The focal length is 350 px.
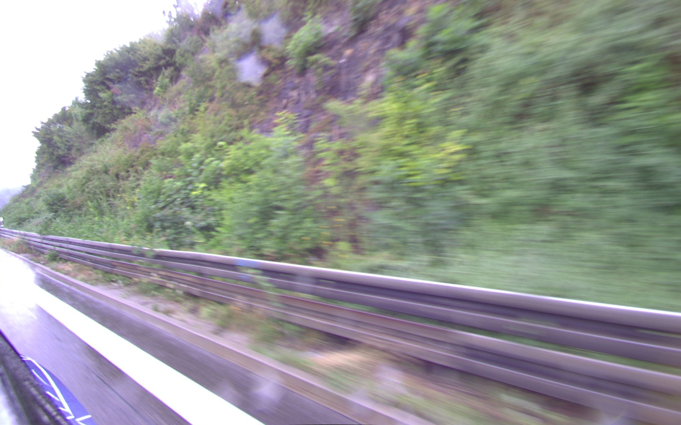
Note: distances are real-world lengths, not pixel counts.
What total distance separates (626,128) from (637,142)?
204 millimetres

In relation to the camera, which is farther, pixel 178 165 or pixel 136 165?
pixel 136 165

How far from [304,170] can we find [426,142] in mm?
2478

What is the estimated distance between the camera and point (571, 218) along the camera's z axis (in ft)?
14.4

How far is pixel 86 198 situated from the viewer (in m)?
16.5

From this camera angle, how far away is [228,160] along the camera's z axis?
11114 millimetres

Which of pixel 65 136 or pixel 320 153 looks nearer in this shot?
pixel 320 153

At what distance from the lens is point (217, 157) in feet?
39.0

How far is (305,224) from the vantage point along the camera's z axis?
6.87 meters

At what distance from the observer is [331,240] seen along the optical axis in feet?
22.1

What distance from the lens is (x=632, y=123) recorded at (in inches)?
168

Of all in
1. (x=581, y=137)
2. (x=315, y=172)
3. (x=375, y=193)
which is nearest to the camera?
(x=581, y=137)

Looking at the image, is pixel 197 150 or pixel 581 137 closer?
pixel 581 137

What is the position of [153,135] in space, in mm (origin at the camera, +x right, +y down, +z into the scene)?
(-8263, -3346, 16127)

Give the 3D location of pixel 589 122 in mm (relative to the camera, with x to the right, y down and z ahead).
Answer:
(3424, -1161, 4765)

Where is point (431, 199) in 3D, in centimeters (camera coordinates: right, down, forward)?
(140, -17, 517)

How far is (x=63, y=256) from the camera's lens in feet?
35.2

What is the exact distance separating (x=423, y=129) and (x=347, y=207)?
2034 millimetres

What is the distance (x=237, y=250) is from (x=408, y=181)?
3549 millimetres

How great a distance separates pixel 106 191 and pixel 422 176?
54.4ft

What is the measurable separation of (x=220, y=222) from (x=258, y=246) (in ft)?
7.43

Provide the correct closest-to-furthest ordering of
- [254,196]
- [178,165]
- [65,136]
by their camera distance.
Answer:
[254,196], [178,165], [65,136]

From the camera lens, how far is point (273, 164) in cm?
858
